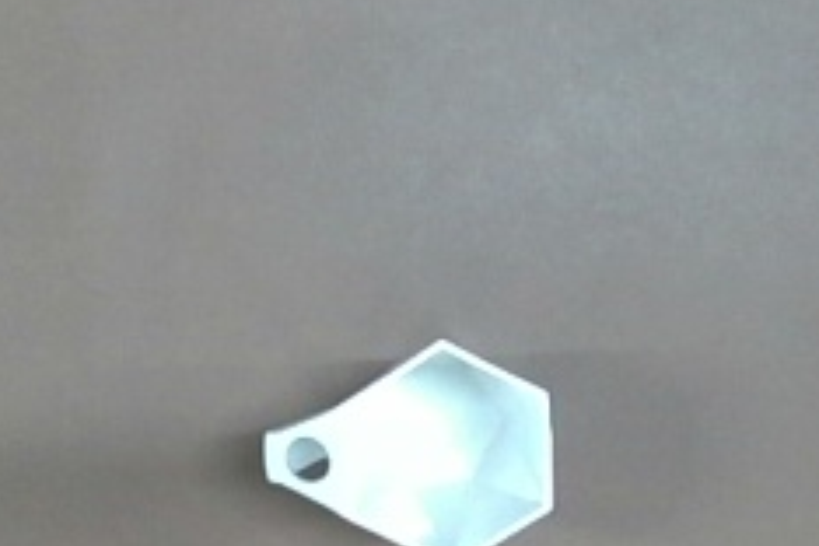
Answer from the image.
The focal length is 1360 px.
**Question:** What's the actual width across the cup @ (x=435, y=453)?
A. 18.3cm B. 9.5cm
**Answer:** B. 9.5cm

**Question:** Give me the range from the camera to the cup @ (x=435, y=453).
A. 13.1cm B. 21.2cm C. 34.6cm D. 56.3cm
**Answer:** D. 56.3cm

